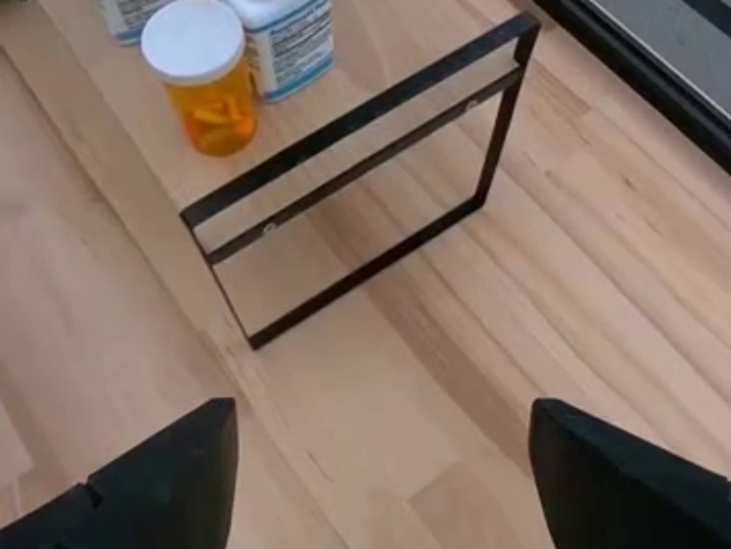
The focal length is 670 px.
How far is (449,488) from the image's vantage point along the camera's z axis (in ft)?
1.388

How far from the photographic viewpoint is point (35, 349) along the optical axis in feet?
1.506

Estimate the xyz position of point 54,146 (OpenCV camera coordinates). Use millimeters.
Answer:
(-251, -103, 528)

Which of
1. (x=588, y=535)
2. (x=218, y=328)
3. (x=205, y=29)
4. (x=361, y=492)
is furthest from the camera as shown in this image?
(x=218, y=328)

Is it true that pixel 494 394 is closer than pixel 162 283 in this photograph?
Yes

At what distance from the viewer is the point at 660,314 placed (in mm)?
472

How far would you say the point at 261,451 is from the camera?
1.416ft

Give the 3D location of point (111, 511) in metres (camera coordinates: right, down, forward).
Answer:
(-0.026, 0.024, 0.065)

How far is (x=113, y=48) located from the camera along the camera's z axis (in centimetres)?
37.8

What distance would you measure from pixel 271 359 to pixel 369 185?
153 millimetres

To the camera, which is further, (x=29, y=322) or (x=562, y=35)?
(x=562, y=35)

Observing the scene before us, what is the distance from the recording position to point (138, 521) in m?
0.063

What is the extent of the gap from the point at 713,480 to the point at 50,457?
0.443 metres

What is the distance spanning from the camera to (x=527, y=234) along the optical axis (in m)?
0.496

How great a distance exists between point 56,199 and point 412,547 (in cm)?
36.7

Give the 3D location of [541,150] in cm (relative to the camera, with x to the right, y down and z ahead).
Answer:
(13.4, -9.4, 52.6)

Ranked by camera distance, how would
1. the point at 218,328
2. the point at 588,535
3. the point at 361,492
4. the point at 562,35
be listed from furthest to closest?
the point at 562,35 → the point at 218,328 → the point at 361,492 → the point at 588,535

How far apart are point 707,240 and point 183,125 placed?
1.236ft

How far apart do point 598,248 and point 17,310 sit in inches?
16.69

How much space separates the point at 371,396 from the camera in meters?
0.447

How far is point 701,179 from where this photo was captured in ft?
1.691

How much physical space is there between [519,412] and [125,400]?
10.44 inches
